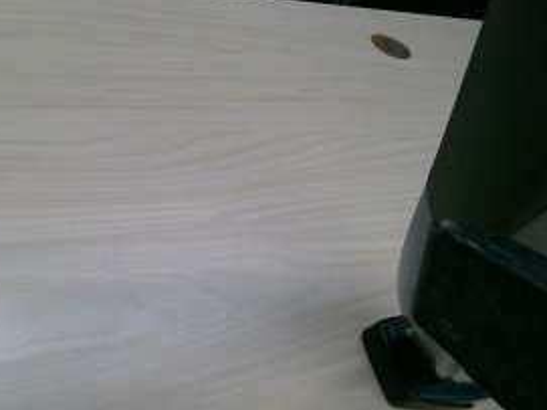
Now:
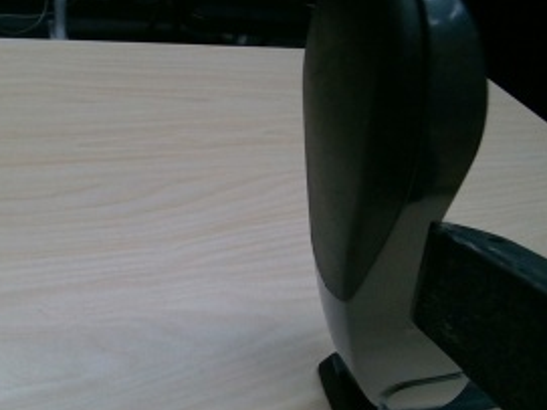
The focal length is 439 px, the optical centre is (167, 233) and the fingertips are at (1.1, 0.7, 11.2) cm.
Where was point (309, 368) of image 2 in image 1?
[354, 335]
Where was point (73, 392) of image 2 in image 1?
[112, 349]
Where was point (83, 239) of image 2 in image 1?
[116, 189]
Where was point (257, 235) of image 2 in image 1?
[296, 195]
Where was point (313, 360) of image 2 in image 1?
[358, 327]
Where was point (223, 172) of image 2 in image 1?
[259, 128]
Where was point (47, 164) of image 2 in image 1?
[75, 108]
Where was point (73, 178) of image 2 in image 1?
[103, 125]
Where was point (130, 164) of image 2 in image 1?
[162, 114]
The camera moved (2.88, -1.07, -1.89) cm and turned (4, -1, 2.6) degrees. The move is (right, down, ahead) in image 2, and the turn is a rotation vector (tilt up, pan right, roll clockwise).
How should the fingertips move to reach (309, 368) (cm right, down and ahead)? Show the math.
Same point in image 1: (354, 335)
Lens distortion: small
With the camera's turn undone = (354, 335) rotated by (-4, 1, -2.6) degrees = (372, 360)
Disparity in x = 372 - 309 = 63 px
Pixels from centre = 372 - 167 = 205 px
Depth = (focal length * move right - pixels from centre * move ahead) / disparity = (439 * 2.88 - 205 * (-1.89)) / 63 = (1264.32 - (-387.45)) / 63 = 1651.77 / 63 = 26.2 cm
Right of the camera = (x - centre x) * depth / focal length = (309 - 167) * 26.2 / 439 = 8.5 cm
Down from the camera = (y - centre y) * depth / focal length = (368 - 233) * 26.2 / 439 = 8.1 cm
Offset = (right, down, depth) - fingertips = (8.5, 8.1, 26.2) - (1.1, 0.7, 11.2) = (7.4, 7.4, 15.0) cm
Would closing now pinch that exact spot? no
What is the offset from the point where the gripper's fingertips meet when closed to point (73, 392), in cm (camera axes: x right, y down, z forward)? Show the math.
Same point in image 1: (112, 349)
Lens distortion: small
With the camera's turn undone = (112, 349) rotated by (-4, 1, -2.6) degrees = (125, 384)
Disparity in x = 125 - 73 = 52 px
Pixels from centre = 125 - 167 = -42 px
Depth = (focal length * move right - pixels from centre * move ahead) / disparity = (439 * 2.88 - (-42) * (-1.89)) / 52 = (1264.32 - 79.38) / 52 = 1184.94 / 52 = 22.8 cm
Right of the camera = (x - centre x) * depth / focal length = (73 - 167) * 22.8 / 439 = -4.9 cm
Down from the camera = (y - centre y) * depth / focal length = (392 - 233) * 22.8 / 439 = 8.3 cm
Offset = (right, down, depth) - fingertips = (-4.9, 8.3, 22.8) - (1.1, 0.7, 11.2) = (-6.0, 7.6, 11.6) cm
Would closing now pinch that exact spot? no
